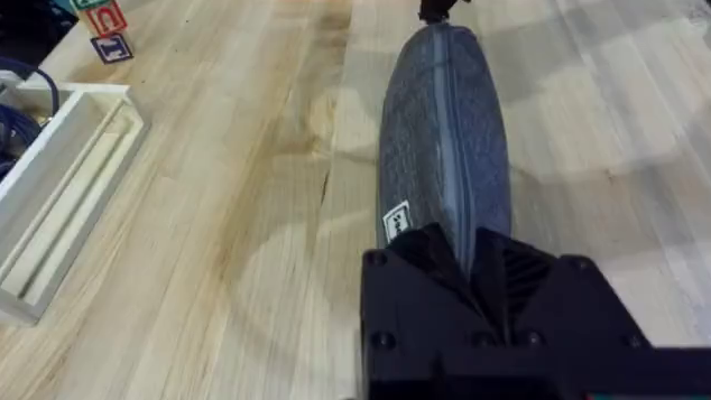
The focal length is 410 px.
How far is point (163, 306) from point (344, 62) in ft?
0.895

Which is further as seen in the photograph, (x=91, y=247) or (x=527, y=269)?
(x=91, y=247)

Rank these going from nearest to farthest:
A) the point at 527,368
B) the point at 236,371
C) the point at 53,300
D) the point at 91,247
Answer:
the point at 527,368 < the point at 236,371 < the point at 53,300 < the point at 91,247

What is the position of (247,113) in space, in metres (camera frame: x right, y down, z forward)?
(-0.096, -0.076, 0.362)

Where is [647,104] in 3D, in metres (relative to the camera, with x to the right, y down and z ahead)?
(0.248, -0.081, 0.349)

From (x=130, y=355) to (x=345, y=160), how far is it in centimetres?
19.4

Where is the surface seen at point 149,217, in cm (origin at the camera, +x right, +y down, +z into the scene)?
(-15.0, 1.3, 29.7)

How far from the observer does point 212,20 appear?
45.9 cm

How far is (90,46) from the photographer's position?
0.437 metres

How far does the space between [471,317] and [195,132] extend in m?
0.305

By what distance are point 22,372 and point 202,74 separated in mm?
280

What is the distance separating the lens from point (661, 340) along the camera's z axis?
0.232 metres

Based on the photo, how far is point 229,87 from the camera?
0.385m

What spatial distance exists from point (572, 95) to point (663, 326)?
0.206 m

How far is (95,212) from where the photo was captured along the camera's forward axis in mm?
296

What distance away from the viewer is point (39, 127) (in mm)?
311

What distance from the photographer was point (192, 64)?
0.410 meters

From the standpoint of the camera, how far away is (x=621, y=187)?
11.70 inches

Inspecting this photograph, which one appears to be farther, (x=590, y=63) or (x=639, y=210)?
(x=590, y=63)

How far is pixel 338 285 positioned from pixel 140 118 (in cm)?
22.4

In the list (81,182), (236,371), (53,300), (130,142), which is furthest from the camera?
(130,142)

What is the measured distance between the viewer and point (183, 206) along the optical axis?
30.2cm
